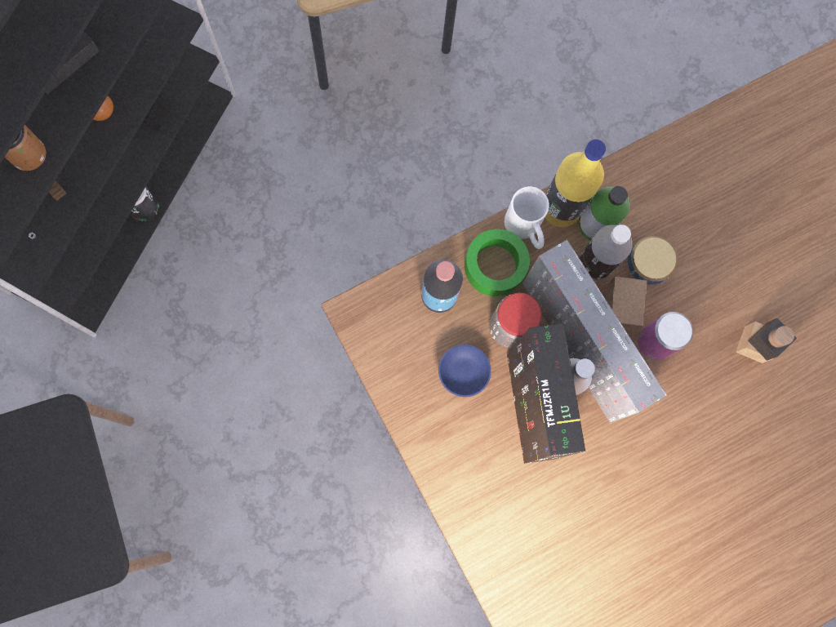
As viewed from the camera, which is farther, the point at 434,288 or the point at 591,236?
the point at 591,236

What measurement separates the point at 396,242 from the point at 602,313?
1.250 metres

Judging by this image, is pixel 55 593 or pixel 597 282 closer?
pixel 597 282

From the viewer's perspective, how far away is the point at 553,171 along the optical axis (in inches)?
108.76

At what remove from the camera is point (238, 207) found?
8.896ft

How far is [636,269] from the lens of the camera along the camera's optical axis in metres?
1.714

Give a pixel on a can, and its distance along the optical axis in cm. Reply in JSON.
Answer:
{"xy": [652, 260], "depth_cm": 171.6}

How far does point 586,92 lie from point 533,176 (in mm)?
311

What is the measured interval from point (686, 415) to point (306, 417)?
1.202 meters

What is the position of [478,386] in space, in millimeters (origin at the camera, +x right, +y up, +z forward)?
(107, -130, 1684)

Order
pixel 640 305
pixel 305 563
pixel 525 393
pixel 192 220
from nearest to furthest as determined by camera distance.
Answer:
pixel 525 393 < pixel 640 305 < pixel 305 563 < pixel 192 220

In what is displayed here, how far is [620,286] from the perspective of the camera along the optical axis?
1675 millimetres

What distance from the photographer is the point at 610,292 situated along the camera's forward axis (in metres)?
1.702

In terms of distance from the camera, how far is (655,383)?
1507 millimetres

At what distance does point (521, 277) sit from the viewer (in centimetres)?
168.9

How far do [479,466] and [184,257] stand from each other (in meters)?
1.340

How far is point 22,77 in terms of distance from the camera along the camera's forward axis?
1801 millimetres

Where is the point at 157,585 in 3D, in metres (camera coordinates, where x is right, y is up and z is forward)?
(-0.689, -0.720, 2.502)
